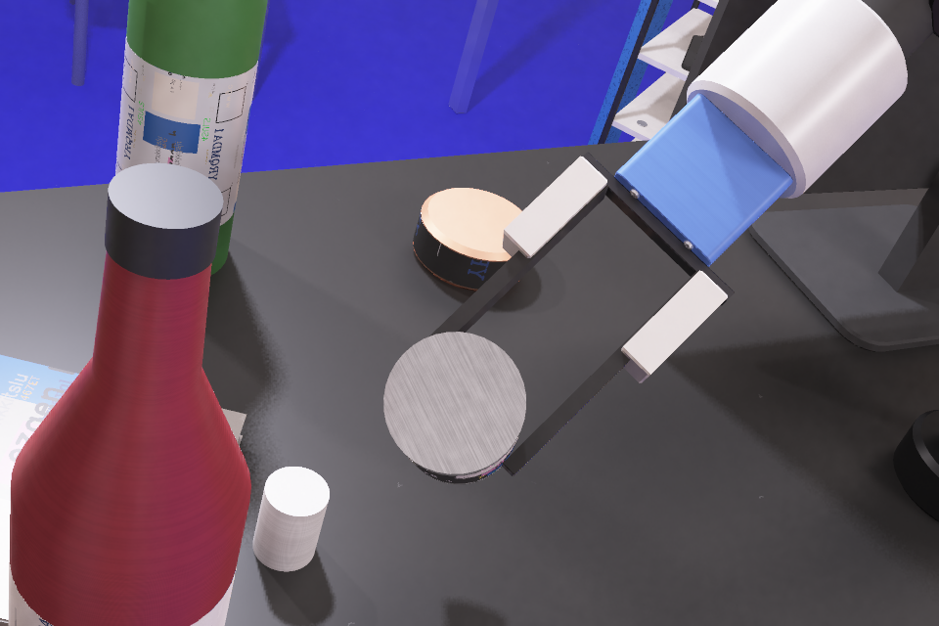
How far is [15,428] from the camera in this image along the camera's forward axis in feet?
1.966

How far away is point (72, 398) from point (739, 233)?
12.11 inches

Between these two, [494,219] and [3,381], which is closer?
[3,381]

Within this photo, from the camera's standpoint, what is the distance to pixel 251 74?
2.233 feet

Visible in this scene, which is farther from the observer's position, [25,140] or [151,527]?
[25,140]

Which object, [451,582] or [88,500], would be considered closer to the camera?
[88,500]

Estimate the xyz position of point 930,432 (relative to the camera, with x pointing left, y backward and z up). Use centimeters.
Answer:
(-30.5, -76.9, -7.9)

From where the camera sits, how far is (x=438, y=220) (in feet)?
2.666

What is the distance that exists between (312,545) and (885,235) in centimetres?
64.1

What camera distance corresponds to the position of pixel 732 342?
33.50 inches

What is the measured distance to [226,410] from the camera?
647 mm

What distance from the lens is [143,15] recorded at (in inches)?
25.14

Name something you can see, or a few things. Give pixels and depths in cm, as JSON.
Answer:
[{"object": "cylinder", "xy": [290, 518], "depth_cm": 57.0}, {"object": "bottle", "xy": [136, 436], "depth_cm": 34.1}]

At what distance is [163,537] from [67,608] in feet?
0.143

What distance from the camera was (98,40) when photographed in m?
2.749

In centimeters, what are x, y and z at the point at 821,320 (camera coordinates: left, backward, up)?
(-27.4, -90.4, -0.6)

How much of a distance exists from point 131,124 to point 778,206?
58.4 cm

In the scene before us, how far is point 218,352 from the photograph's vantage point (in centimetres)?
70.7
